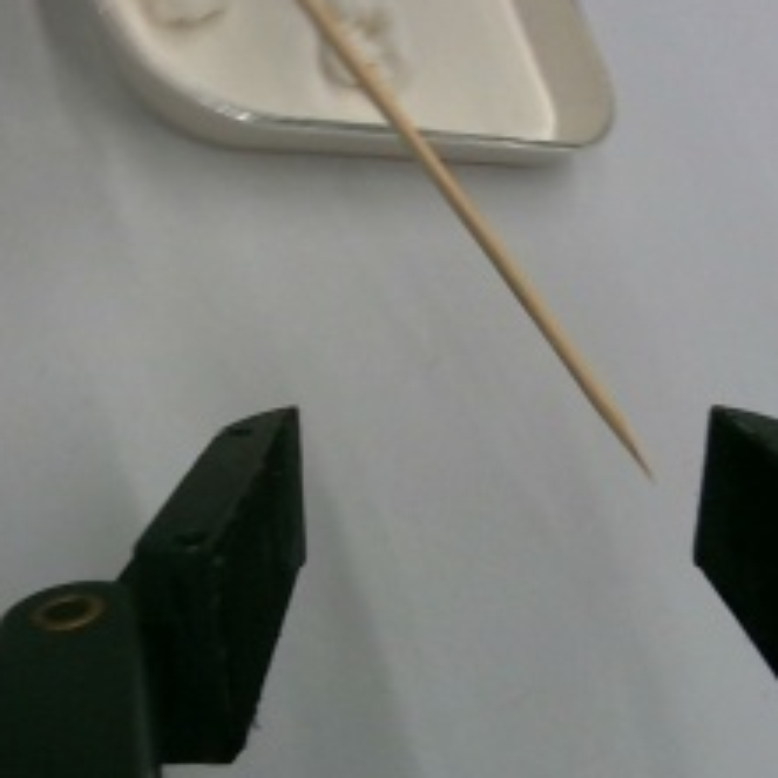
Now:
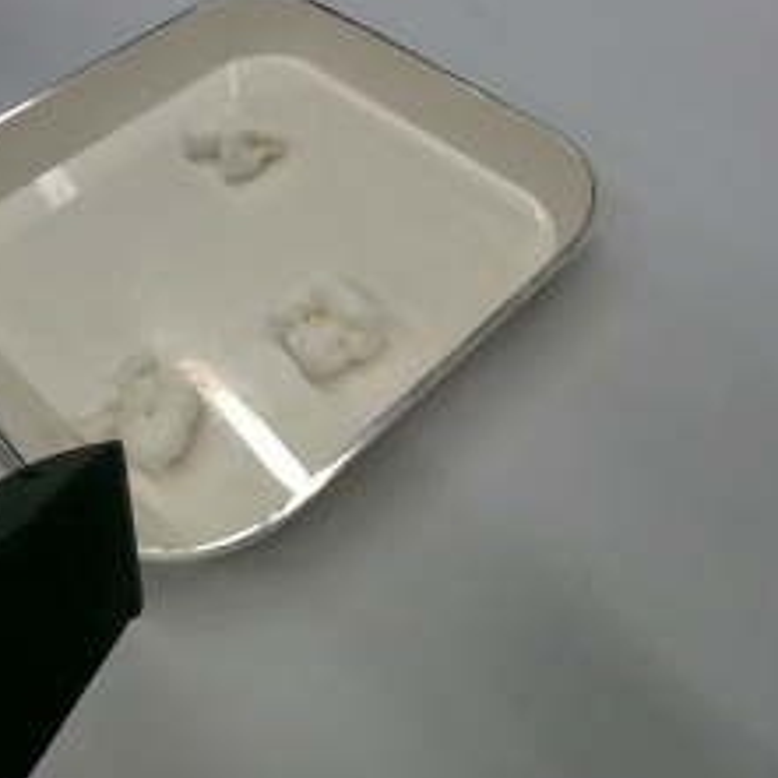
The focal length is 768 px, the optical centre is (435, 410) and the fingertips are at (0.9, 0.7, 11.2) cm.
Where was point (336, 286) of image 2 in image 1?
[400, 23]
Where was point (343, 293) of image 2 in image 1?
[402, 32]
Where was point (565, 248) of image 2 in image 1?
[557, 143]
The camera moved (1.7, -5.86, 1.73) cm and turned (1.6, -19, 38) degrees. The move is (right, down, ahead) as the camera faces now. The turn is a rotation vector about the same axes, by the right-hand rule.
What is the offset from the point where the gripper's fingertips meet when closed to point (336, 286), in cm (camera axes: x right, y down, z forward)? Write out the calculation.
In image 1: (400, 23)
Lens distortion: small
Without the rotation = (400, 23) rotated by (-1.6, 19, -38) degrees = (416, 73)
Parallax in y = 73 - 286 = -213 px
Pixels from centre = 73 - 410 = -337 px
Depth = (focal length × move down - pixels from centre × move ahead) / parallax = (768 × (-5.86) - (-337) × 1.73) / (-213) = (-4500.48 - (-583.01)) / (-213) = -3917.47 / (-213) = 18.4 cm
Right of the camera = (x - centre x) × depth / focal length = (336 - 435) × 18.4 / 768 = -2.4 cm
Down from the camera = (y - centre y) × depth / focal length = (286 - 410) × 18.4 / 768 = -3.0 cm
From the fingertips = (right, down, depth) - fingertips = (-2.4, -3.0, 18.4) - (0.9, 0.7, 11.2) = (-3.3, -3.7, 7.2) cm
Is that point where the fingertips would close? no
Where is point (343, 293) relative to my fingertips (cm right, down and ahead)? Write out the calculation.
In image 1: (402, 32)
Lens distortion: small
Without the rotation = (402, 32) rotated by (-1.6, 19, -38) degrees = (423, 78)
Parallax in y = 78 - 293 = -215 px
Pixels from centre = 78 - 410 = -332 px
Depth = (focal length × move down - pixels from centre × move ahead) / parallax = (768 × (-5.86) - (-332) × 1.73) / (-215) = (-4500.48 - (-574.36)) / (-215) = -3926.12 / (-215) = 18.3 cm
Right of the camera = (x - centre x) × depth / focal length = (343 - 435) × 18.3 / 768 = -2.2 cm
Down from the camera = (y - centre y) × depth / focal length = (293 - 410) × 18.3 / 768 = -2.8 cm
From the fingertips = (right, down, depth) - fingertips = (-2.2, -2.8, 18.3) - (0.9, 0.7, 11.2) = (-3.1, -3.5, 7.1) cm
Is that point where the fingertips would close? no
